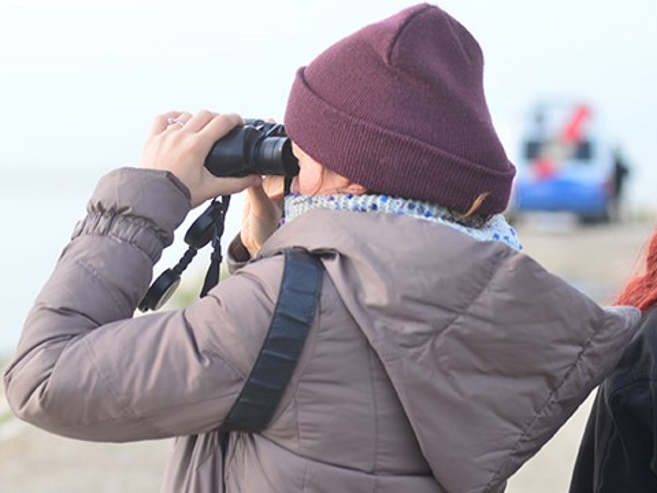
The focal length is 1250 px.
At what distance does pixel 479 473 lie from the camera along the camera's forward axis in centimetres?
193

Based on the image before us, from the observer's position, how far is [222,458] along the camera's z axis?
6.45 ft

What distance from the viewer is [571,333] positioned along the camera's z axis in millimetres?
1938

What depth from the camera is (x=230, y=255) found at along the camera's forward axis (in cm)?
235

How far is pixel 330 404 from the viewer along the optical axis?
6.12 feet

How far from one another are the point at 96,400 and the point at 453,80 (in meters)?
0.73

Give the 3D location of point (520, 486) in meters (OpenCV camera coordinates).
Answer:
(0.96, 1.20, 6.31)

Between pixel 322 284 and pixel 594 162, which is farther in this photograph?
pixel 594 162

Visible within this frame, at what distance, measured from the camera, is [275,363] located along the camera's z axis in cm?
182

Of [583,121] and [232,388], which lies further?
[583,121]

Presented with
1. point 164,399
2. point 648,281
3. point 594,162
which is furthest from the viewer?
point 594,162

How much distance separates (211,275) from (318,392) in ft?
1.30

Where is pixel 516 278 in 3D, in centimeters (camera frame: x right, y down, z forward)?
(28, 5, 187)

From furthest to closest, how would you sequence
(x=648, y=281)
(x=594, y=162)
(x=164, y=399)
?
(x=594, y=162)
(x=648, y=281)
(x=164, y=399)

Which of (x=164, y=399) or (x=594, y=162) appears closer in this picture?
(x=164, y=399)

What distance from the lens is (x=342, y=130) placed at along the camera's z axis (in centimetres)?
193

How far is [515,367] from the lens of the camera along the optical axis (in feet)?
6.32

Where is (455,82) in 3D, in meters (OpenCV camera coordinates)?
(0.20, -0.25, 1.95)

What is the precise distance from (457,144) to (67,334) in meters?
0.66

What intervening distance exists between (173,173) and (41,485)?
4887mm

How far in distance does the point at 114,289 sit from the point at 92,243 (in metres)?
0.09

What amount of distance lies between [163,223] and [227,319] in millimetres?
238

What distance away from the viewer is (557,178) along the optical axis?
1807 centimetres
